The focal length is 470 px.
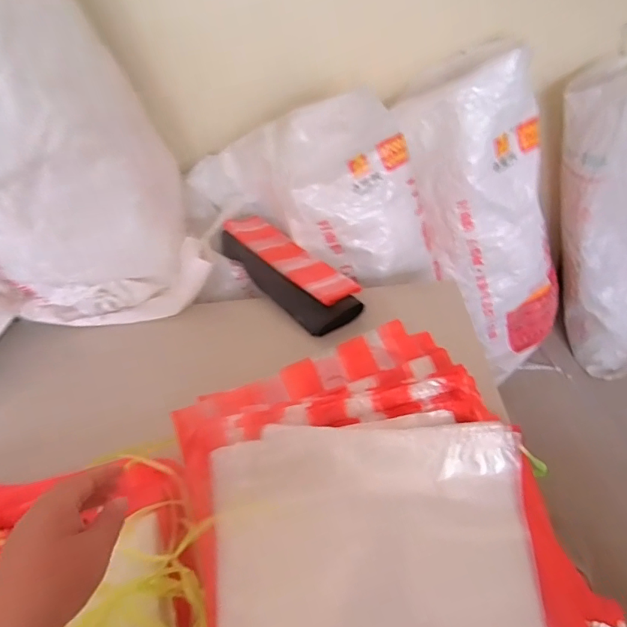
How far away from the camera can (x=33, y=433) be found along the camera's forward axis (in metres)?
0.828

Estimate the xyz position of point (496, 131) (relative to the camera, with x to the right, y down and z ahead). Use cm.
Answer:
(33.2, -32.2, 84.2)

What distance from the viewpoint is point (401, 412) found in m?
0.498

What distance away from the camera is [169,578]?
48.7 centimetres

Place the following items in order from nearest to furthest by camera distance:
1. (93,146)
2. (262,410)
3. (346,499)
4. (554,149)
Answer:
1. (346,499)
2. (262,410)
3. (93,146)
4. (554,149)

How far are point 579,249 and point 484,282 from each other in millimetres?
242

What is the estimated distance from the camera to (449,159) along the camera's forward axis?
0.882 metres

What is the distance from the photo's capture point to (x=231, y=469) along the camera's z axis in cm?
45.0

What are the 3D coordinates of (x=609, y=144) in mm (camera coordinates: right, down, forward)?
(563, -317, 863)

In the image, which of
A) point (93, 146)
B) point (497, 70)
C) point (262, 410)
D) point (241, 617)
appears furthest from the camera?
point (497, 70)

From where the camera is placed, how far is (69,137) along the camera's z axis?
2.188ft

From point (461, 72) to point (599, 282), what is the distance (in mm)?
546

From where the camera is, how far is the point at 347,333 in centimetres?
77.9

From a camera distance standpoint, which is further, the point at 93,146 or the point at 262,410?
the point at 93,146

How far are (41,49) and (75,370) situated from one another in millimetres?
492

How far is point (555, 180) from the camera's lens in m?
1.115

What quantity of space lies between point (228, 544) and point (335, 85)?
1236mm

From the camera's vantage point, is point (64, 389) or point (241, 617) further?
point (64, 389)

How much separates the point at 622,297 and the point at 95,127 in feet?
3.546

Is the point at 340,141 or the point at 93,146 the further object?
the point at 340,141

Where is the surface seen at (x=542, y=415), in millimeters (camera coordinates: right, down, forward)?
(577, 257, 1098)

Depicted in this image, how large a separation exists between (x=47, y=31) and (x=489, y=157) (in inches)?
26.62

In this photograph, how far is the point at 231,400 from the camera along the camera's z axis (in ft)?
1.846
